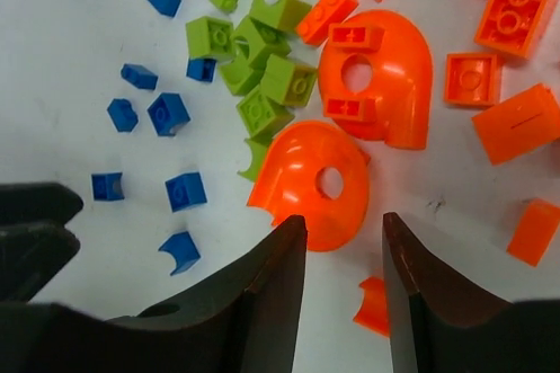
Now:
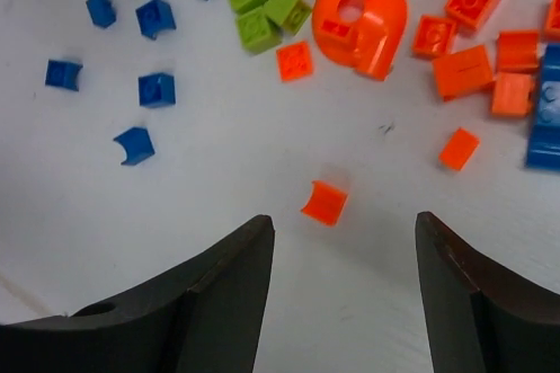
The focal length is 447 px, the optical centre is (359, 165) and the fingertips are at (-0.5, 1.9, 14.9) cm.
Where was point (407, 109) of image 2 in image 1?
[457, 177]
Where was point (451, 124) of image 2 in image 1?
[519, 191]
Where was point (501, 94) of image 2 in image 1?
out of view
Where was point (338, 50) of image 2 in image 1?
[357, 126]
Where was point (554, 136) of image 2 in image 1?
out of view
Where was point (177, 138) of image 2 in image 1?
[217, 238]
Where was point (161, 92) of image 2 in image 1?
[188, 195]
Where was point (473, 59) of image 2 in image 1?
[530, 107]
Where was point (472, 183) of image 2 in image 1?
out of view
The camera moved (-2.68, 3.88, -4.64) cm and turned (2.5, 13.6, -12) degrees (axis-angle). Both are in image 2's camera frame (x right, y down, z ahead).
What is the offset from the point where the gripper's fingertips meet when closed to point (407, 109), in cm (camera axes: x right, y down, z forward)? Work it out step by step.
In image 1: (457, 177)
Lens distortion: small
With the camera's turn undone = (457, 177) rotated by (-2.5, -13.6, 12) degrees = (344, 205)
Disparity in y = 205 − 109 = 96 px
Pixels from centre = 205 − 165 = 40 px
Depth = (focal length × move down − pixels from centre × move ahead) ÷ disparity = (447 × 3.88 − 40 × (-4.64)) ÷ 96 = (1734.36 − (-185.6)) ÷ 96 = 1919.96 ÷ 96 = 20.0 cm
Right of the camera = (x − centre x) × depth ÷ focal length = (407 − 359) × 20.0 ÷ 447 = 2.1 cm
Down from the camera = (y − centre y) × depth ÷ focal length = (109 − 165) × 20.0 ÷ 447 = -2.5 cm
From the fingertips = (right, down, depth) − fingertips = (2.1, -2.5, 20.0) − (-0.5, 1.9, 14.9) = (2.6, -4.4, 5.1) cm
If I closed now, would that point be between the fingertips? no
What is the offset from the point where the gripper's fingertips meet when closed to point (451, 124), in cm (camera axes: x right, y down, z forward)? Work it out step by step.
In image 1: (519, 191)
Lens distortion: small
With the camera's turn undone = (519, 191) rotated by (-2.5, -13.6, 12) degrees = (398, 229)
Disparity in y = 229 − 124 = 105 px
Pixels from centre = 229 − 165 = 64 px
Depth = (focal length × move down − pixels from centre × move ahead) ÷ disparity = (447 × 3.88 − 64 × (-4.64)) ÷ 105 = (1734.36 − (-296.96)) ÷ 105 = 2031.32 ÷ 105 = 19.3 cm
Right of the camera = (x − centre x) × depth ÷ focal length = (451 − 359) × 19.3 ÷ 447 = 4.0 cm
Down from the camera = (y − centre y) × depth ÷ focal length = (124 − 165) × 19.3 ÷ 447 = -1.8 cm
From the fingertips = (right, down, depth) − fingertips = (4.0, -1.8, 19.3) − (-0.5, 1.9, 14.9) = (4.5, -3.7, 4.4) cm
If I closed now, would that point be between the fingertips? no
